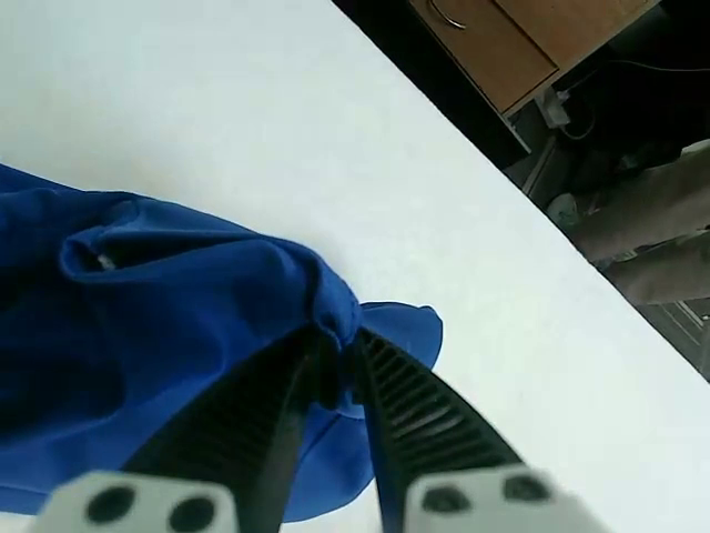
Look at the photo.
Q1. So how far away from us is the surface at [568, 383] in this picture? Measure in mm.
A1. 324 millimeters

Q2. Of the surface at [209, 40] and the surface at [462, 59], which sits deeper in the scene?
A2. the surface at [462, 59]

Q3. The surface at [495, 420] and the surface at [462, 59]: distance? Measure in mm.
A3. 972 millimeters

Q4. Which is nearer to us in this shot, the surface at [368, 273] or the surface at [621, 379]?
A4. the surface at [368, 273]

